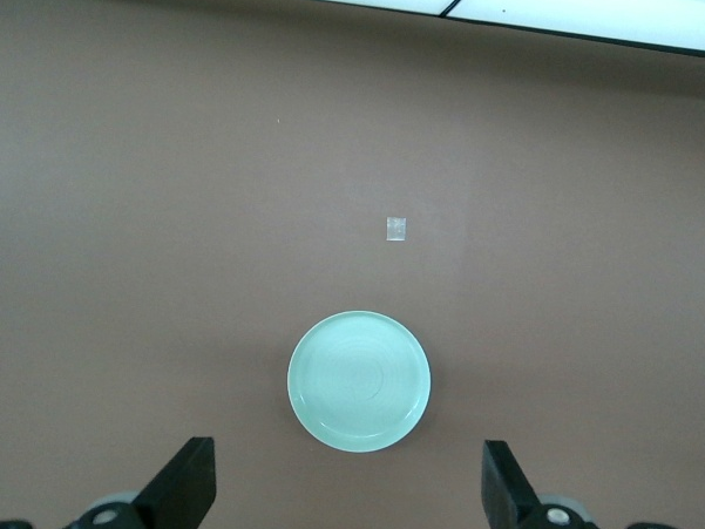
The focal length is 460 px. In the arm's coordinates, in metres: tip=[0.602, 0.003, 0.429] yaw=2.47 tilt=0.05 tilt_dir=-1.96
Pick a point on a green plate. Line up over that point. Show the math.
Green plate: at (358, 378)
Where the gripper would land: (376, 310)
Gap right in the picture ≈ -0.025 m
Gap up in the picture ≈ -0.089 m
Picture right, in the arm's axes = (cos(yaw), sin(yaw)) = (cos(2.47), sin(2.47)) = (-0.783, 0.622)
Picture up, in the arm's axes = (-sin(yaw), cos(yaw)) = (-0.622, -0.783)
Move = gap right × picture right + gap up × picture up = -0.025 × (-0.783, 0.622) + (-0.089) × (-0.622, -0.783) = (0.075, 0.054) m
Goal = tip + move = (0.602, 0.003) + (0.075, 0.054) = (0.677, 0.057) m
Length of the move = √(0.075² + 0.054²) = 0.092 m
Lined up already (within 0.02 m)? 0.092 ≥ 0.02, so no
